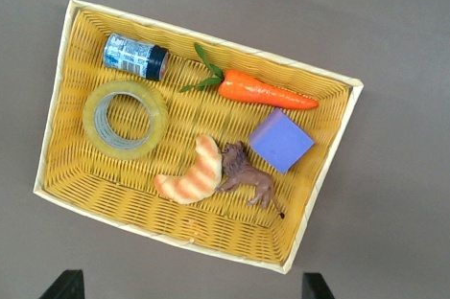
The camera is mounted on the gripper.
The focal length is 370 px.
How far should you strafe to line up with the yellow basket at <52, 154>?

Left: 8.7 in.

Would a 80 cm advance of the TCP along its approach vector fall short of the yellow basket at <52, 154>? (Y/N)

N.

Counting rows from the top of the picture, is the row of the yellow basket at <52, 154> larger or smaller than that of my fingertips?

Smaller.

